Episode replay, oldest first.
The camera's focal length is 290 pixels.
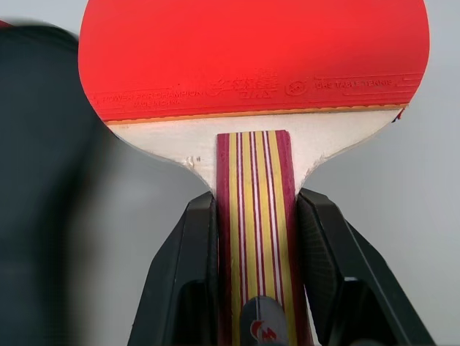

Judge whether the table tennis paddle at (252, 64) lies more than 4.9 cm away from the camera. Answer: yes
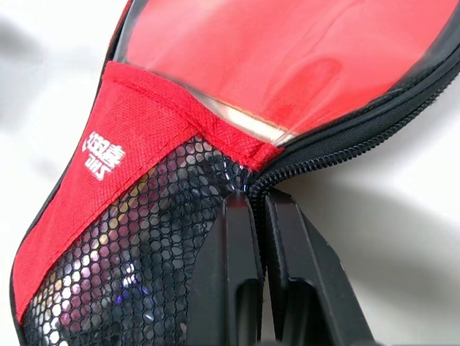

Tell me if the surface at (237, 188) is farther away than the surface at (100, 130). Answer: no
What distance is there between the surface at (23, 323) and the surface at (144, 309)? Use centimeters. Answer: 6.9 cm
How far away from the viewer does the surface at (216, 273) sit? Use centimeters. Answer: 6.3 cm
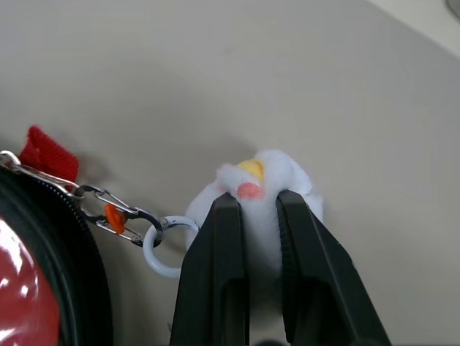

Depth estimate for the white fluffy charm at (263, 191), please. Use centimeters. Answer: 8.1 cm
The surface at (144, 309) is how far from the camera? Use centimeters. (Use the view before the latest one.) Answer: 10.2 cm
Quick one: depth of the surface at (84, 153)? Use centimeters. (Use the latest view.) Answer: 12.2 cm
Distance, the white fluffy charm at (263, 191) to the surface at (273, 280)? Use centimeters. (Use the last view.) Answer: 2.3 cm
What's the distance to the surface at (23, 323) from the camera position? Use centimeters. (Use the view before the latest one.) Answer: 12.6 cm
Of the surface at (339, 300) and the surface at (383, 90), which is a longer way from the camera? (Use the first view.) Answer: the surface at (383, 90)
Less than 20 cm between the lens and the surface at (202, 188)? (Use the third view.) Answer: yes
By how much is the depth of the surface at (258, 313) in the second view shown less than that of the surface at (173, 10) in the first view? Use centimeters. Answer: 5.0 cm
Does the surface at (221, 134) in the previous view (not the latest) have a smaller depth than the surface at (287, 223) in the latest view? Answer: no
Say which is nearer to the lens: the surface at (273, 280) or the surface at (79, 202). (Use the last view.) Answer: the surface at (273, 280)
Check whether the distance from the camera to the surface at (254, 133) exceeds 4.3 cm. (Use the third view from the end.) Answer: yes
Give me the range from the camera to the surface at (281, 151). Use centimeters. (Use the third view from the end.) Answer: 9.5 cm
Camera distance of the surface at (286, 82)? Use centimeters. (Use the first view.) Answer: 10.7 cm
